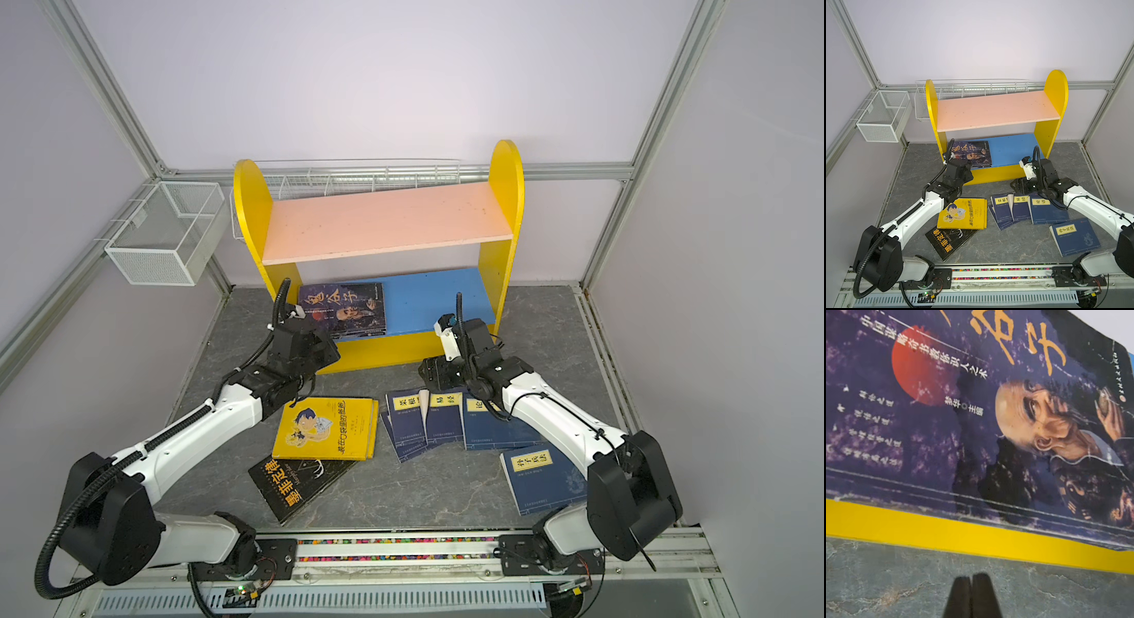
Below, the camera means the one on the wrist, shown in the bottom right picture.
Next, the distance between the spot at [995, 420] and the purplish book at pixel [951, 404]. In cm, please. About 2.6 cm.
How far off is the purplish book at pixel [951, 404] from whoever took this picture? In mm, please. Approximately 137 mm.
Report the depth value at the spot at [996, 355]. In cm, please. Depth: 15.8 cm.
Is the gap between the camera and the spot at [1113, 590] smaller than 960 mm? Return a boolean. True
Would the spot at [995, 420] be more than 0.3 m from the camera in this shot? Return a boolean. False
